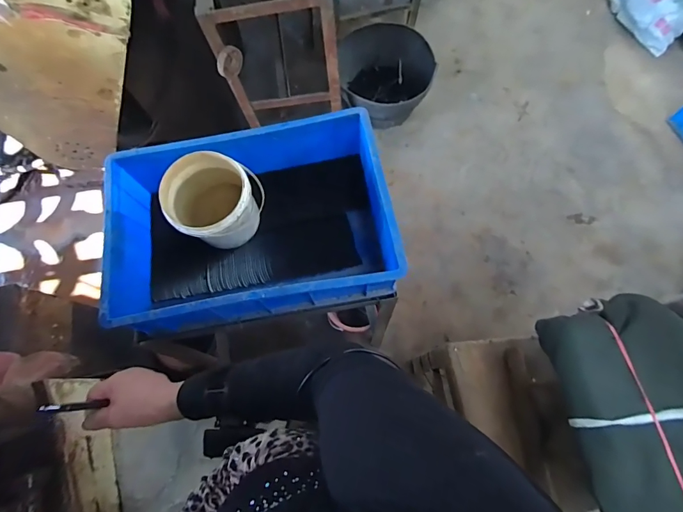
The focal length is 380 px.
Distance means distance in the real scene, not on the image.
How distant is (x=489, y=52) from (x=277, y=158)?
1.444 metres

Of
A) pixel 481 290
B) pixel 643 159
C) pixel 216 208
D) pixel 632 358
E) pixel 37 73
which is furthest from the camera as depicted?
pixel 643 159

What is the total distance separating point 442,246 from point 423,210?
0.166m

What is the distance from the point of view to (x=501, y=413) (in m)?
0.855

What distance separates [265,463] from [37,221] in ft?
5.587

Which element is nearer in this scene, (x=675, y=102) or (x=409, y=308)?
(x=409, y=308)

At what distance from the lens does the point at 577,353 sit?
65.4cm

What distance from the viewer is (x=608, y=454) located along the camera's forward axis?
0.599m

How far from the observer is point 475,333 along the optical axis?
130.7 cm

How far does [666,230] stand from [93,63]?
6.649ft

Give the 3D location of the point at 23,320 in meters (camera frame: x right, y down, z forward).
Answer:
(-0.608, 0.123, 0.729)

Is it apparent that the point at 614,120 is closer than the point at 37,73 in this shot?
No

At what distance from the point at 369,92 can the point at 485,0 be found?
2.551 feet

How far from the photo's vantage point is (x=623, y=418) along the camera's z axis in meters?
0.603

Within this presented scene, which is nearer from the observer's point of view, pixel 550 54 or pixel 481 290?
pixel 481 290

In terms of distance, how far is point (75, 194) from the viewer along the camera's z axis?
1.546 metres

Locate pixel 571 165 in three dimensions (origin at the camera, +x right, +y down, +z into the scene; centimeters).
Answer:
(94.5, -37.2, 156.8)

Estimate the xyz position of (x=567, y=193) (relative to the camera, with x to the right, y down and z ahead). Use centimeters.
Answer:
(92.0, -25.4, 155.2)

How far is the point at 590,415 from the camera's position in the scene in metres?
0.623

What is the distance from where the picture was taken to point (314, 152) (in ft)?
2.579

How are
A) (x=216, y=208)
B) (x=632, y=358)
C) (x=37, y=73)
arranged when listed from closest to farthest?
1. (x=632, y=358)
2. (x=216, y=208)
3. (x=37, y=73)

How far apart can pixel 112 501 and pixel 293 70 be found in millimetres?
1715

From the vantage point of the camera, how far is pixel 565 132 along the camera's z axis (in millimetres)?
1605
